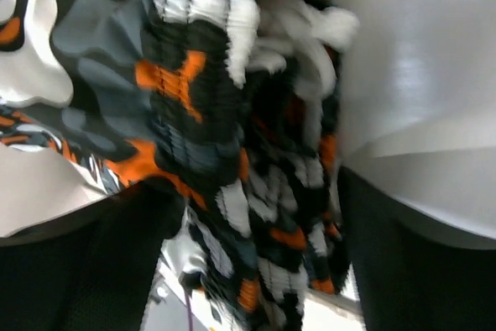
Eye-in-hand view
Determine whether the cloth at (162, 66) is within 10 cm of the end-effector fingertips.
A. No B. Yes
B
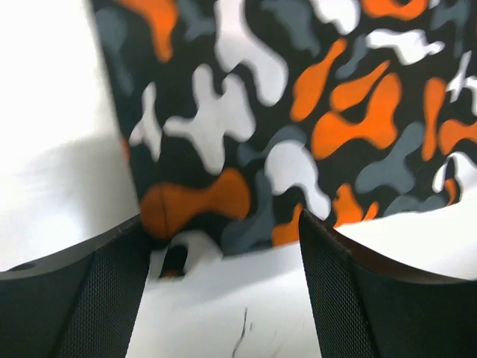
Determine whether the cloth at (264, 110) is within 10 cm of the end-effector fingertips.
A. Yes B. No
A
